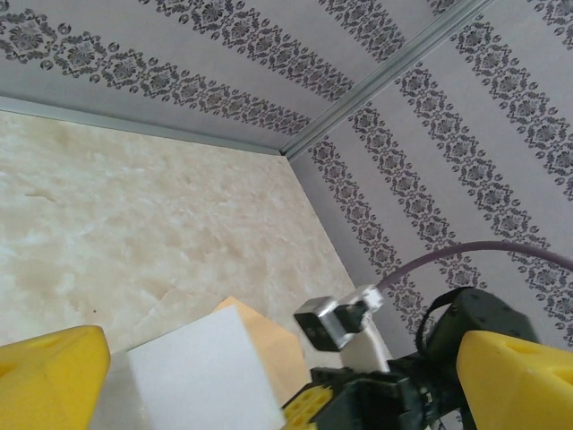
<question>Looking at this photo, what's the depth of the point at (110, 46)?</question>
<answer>Approx. 445 mm.</answer>
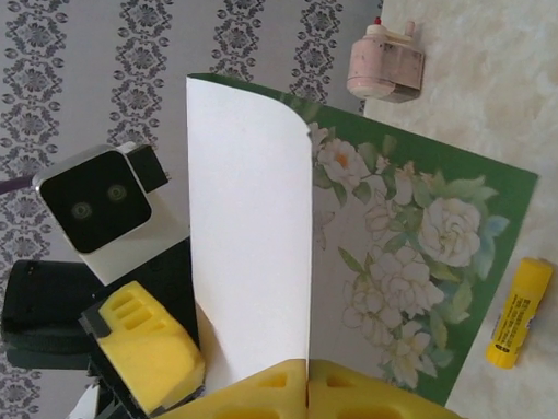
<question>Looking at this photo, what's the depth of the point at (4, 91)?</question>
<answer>Approx. 604 mm.</answer>
